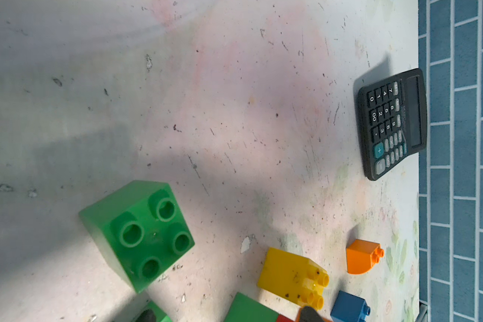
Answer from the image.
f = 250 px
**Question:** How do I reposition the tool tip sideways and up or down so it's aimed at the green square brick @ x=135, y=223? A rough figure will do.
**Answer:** 35 mm to the left and 27 mm up

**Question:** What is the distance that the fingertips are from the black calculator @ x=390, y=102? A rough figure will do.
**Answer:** 363 mm

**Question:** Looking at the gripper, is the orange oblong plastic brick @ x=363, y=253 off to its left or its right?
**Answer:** right

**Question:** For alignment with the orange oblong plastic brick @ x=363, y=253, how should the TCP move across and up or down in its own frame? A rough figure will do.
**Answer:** 162 mm to the right and 129 mm down

